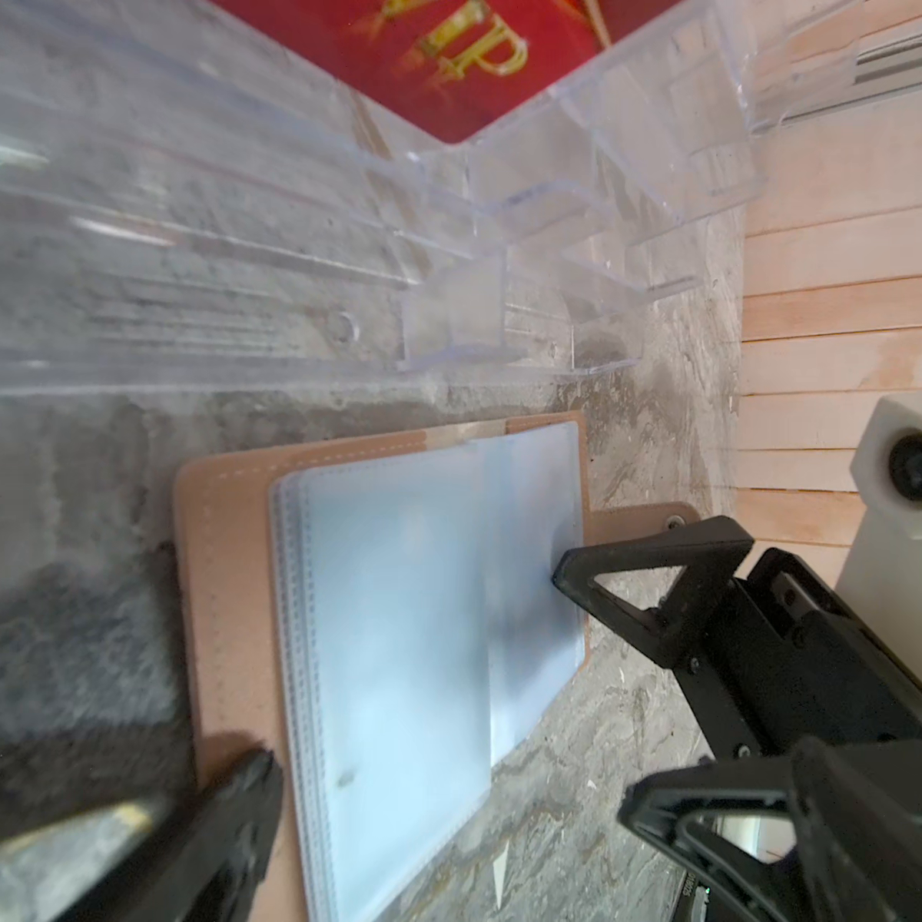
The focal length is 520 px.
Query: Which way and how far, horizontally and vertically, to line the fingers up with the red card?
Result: 13mm left / 105mm up.
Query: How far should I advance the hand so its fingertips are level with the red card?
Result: 38mm.
